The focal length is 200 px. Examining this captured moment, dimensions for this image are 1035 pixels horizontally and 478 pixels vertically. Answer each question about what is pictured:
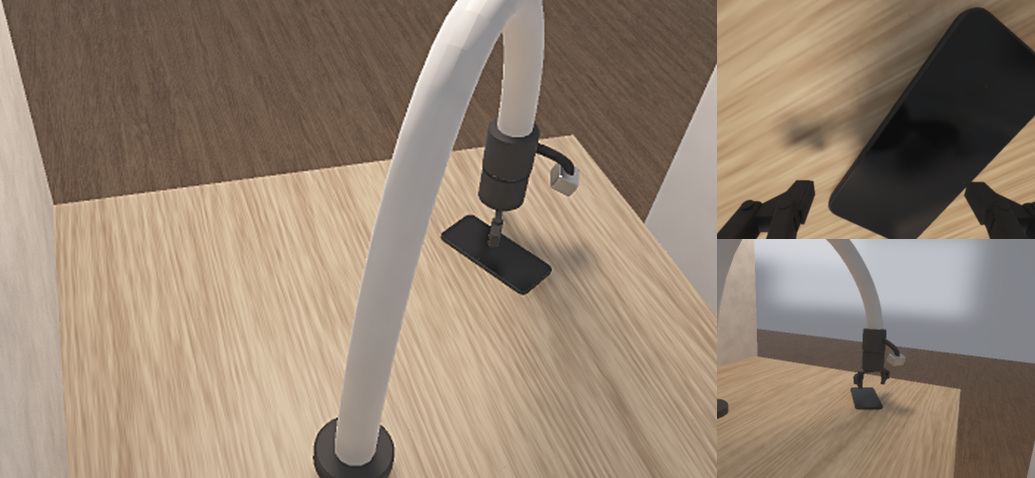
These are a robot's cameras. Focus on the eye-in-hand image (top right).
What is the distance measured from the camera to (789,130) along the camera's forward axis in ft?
0.399

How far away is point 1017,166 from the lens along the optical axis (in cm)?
13.8

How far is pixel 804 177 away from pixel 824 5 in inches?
4.17

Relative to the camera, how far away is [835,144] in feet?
0.414

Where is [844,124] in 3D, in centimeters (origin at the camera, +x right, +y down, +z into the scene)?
(-2.0, 0.3, 12.2)

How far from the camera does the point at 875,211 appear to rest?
0.136 m

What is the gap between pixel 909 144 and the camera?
119mm

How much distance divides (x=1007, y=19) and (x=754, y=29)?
0.441 feet

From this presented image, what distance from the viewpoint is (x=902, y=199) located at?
13.3 cm

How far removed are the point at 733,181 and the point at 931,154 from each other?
133mm

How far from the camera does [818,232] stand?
5.98 inches

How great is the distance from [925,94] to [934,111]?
1.2cm

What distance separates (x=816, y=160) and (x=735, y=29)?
8.6cm

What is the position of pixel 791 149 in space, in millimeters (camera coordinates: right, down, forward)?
(-55, 19, 126)

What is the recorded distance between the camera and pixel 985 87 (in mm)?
108

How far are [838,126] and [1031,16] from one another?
0.123 m

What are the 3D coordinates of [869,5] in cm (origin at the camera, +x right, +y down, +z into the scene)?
(-0.3, -5.8, 9.9)

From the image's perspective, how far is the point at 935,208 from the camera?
0.450ft
